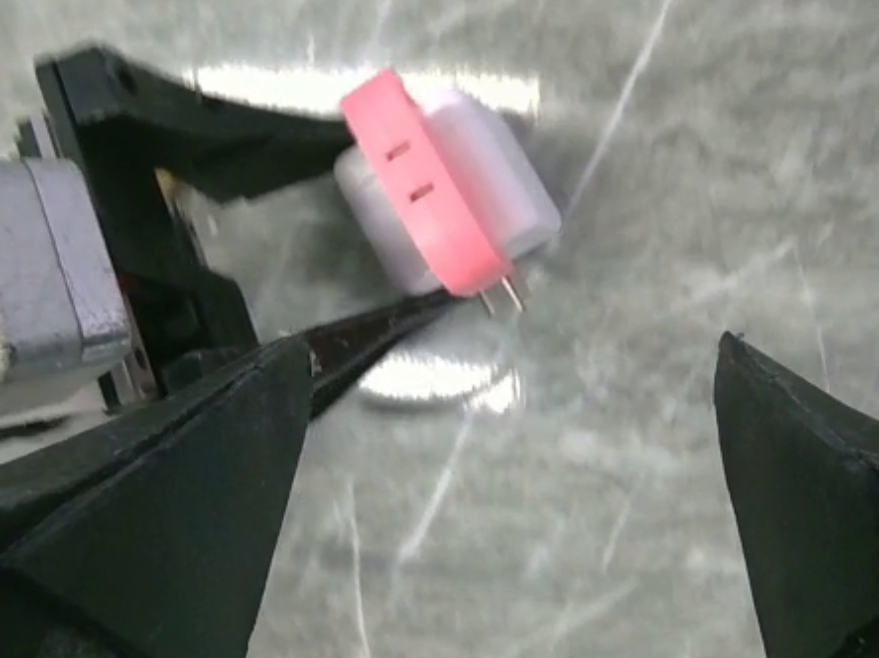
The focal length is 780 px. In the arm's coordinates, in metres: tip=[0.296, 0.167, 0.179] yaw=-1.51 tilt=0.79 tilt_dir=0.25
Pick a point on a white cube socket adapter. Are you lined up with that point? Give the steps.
White cube socket adapter: at (487, 161)
Going straight down, the gripper lands at: (606, 266)
Gap right in the image ~ -0.034 m
Gap up in the image ~ 0.041 m
Image right, in the arm's axes = (cos(yaw), sin(yaw)) = (cos(-1.51), sin(-1.51)) = (0.061, -0.998)
Image up, in the arm's axes = (-sin(yaw), cos(yaw)) = (0.998, 0.061)
Move = gap right * image right + gap up * image up = -0.034 * (0.061, -0.998) + 0.041 * (0.998, 0.061) = (0.039, 0.036) m
New position = tip + move = (0.296, 0.167) + (0.039, 0.036) = (0.335, 0.203) m
Length of the move = sqrt(0.039**2 + 0.036**2) = 0.053 m
Lined up (within 0.02 m)? 0.053 >= 0.02, so no
